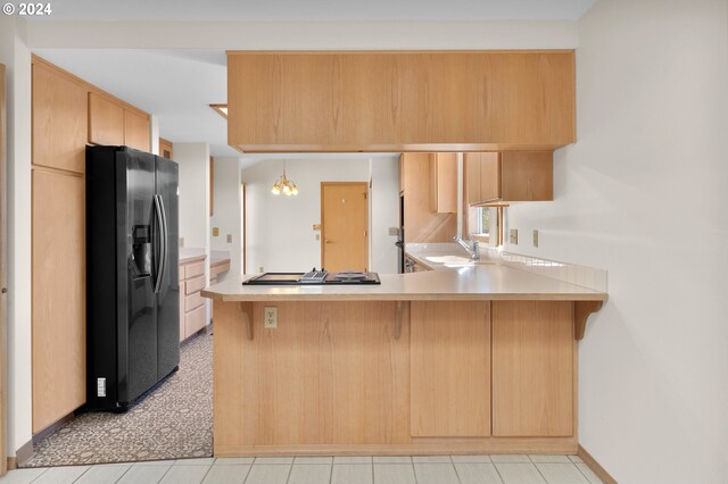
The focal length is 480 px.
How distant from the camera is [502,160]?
2.78 m

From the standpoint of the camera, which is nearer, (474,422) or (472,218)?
(474,422)

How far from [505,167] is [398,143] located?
660 mm

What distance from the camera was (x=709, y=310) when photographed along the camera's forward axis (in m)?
1.62

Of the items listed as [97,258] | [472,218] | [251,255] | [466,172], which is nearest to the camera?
[97,258]

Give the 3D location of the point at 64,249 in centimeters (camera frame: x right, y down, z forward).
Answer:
(-176, 4, 284)

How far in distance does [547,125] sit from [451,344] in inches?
50.0

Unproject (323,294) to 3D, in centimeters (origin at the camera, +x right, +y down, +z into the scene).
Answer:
(-19, 24, 223)

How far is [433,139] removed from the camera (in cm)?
258

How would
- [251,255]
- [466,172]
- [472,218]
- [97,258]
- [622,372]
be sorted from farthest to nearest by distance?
1. [251,255]
2. [472,218]
3. [466,172]
4. [97,258]
5. [622,372]

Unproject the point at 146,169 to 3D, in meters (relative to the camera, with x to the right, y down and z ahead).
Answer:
(-1.49, -0.50, 3.32)

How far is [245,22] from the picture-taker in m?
2.57

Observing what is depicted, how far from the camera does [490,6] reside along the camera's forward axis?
242 cm

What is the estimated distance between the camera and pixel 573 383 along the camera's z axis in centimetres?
253

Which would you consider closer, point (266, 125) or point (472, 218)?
point (266, 125)

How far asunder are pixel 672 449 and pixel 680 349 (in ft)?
1.27

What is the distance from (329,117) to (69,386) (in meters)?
2.22

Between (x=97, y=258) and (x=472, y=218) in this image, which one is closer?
(x=97, y=258)

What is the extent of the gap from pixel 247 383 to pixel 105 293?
1.24 metres

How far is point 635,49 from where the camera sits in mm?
2016

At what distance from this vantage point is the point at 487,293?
221 centimetres

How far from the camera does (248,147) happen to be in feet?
8.77

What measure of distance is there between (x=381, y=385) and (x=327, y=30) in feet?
6.27
